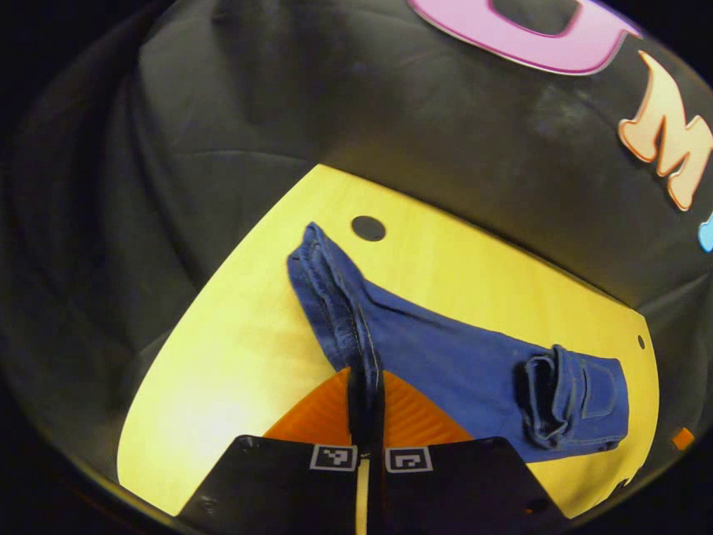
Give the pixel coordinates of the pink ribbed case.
not found
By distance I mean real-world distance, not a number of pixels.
The spot at pixel column 226, row 425 to the spot at pixel column 185, row 394, how far? Roughly is fine.
about 5 centimetres
Do you have the yellow wooden tabletop in sight?
yes
Point to the jeans.
column 456, row 362
